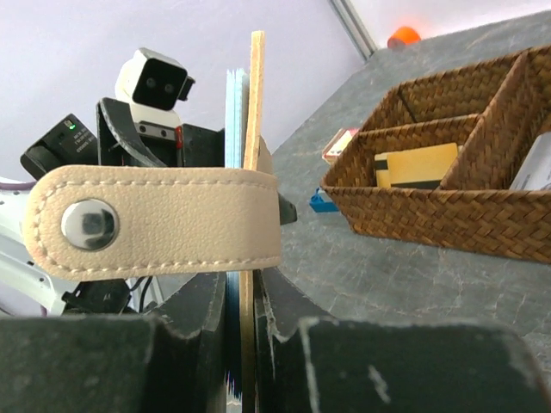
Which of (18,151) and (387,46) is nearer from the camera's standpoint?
(18,151)

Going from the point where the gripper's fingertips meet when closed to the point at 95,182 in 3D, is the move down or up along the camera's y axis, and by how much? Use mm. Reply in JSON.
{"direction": "up", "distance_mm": 22}

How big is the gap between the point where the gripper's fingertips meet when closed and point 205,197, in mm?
74

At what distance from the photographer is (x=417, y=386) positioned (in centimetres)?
3.1

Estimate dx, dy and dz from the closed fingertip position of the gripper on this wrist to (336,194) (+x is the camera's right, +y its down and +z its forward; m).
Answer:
(0.080, -0.031, 0.266)

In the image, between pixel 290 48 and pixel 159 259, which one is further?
pixel 290 48

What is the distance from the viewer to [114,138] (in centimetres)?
25.5

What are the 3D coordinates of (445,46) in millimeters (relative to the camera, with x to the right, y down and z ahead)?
(295, -279, 674)

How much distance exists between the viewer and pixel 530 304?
0.286m

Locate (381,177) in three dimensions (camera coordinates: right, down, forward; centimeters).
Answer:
(12.8, -3.5, 46.5)

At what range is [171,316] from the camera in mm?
75

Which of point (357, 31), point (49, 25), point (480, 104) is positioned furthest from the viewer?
point (357, 31)

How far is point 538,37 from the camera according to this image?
0.521 m

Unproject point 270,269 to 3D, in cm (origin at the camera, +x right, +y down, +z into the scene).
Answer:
(-0.2, 1.9, 11.1)

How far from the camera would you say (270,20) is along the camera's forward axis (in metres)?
0.829

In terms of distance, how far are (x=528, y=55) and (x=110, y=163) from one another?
395mm

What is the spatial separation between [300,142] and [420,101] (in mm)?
306

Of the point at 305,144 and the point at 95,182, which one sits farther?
the point at 305,144

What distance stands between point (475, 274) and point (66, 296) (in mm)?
458

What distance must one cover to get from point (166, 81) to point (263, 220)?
26.7 cm

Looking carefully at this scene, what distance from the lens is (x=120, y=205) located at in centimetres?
6.9

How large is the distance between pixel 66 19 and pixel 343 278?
68.1 cm

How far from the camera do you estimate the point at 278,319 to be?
0.074 meters

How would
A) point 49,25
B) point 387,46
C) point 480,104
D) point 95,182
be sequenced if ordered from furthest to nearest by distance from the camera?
point 387,46
point 49,25
point 480,104
point 95,182

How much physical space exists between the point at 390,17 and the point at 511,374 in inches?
36.29

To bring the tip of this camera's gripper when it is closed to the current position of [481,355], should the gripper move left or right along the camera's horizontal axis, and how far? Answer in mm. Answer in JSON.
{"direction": "right", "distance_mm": 32}

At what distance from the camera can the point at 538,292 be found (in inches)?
11.38
